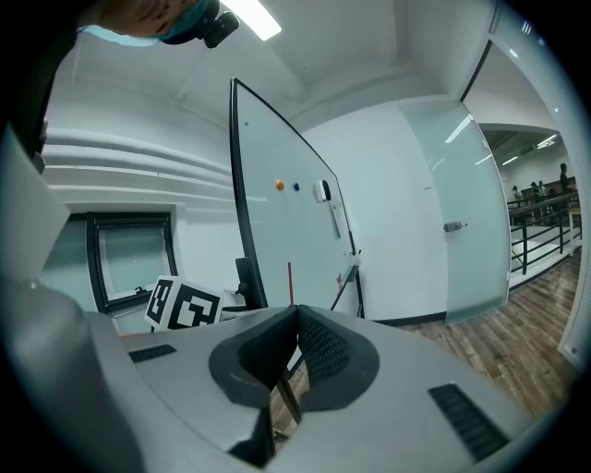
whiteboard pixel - <276, 222>
